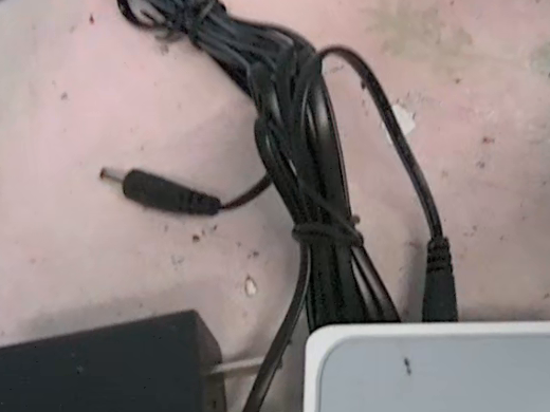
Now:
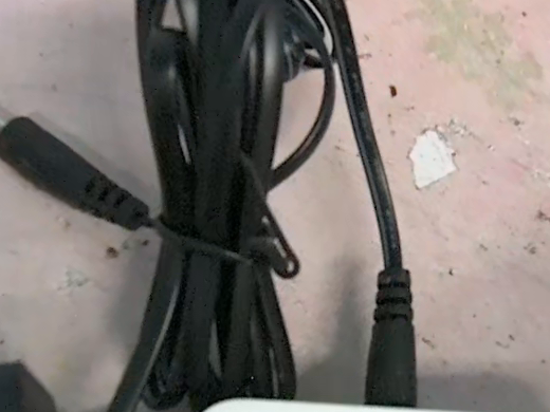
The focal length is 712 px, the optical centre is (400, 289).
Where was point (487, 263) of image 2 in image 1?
[449, 183]
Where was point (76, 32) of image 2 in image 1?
[149, 109]
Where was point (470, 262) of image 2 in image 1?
[437, 185]
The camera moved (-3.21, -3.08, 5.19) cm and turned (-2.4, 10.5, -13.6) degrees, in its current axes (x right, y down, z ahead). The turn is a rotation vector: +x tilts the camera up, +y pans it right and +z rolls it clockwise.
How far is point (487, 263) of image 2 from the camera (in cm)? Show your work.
Match in image 1: (449, 183)
Lens distortion: small, but non-square pixels can throw off triangulation
Estimated depth ≈ 14.0 cm
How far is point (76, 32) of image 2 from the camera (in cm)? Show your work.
Match in image 1: (149, 109)
Lens distortion: small, but non-square pixels can throw off triangulation
Estimated depth ≈ 13.5 cm
